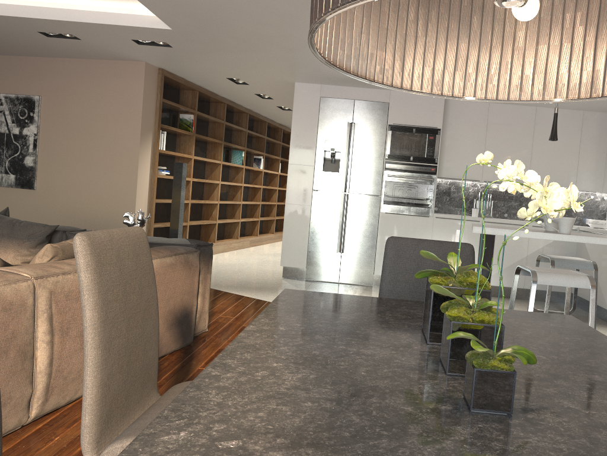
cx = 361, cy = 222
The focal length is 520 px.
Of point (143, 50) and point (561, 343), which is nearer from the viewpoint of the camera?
point (561, 343)

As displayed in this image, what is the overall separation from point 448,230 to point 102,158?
435 cm

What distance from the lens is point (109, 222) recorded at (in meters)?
6.36

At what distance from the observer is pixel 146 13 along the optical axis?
4908mm

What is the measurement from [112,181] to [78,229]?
2521 millimetres

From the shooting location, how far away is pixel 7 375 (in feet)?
6.76

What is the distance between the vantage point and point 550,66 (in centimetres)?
109

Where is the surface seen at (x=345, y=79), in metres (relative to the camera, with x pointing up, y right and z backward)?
(1.70, -0.18, -6.19)

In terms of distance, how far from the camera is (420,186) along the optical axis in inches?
261

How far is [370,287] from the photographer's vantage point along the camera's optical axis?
6.59 meters

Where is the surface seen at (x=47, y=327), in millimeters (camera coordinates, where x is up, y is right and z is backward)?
(-450, -1353, -2248)

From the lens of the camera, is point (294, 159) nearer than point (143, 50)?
No

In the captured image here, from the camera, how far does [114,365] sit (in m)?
1.35

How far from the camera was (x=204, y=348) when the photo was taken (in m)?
3.56

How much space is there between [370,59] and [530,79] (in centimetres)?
38

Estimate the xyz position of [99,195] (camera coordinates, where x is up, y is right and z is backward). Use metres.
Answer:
(0.33, -3.20, -6.37)

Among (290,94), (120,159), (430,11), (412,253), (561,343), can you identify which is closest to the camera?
(430,11)

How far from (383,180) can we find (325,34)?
5639 millimetres

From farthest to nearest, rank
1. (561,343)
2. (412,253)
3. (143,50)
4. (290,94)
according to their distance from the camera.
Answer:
(290,94) > (143,50) > (412,253) > (561,343)

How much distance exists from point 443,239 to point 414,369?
18.4 ft

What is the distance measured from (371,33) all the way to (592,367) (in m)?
0.91

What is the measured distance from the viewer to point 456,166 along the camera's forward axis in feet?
22.5
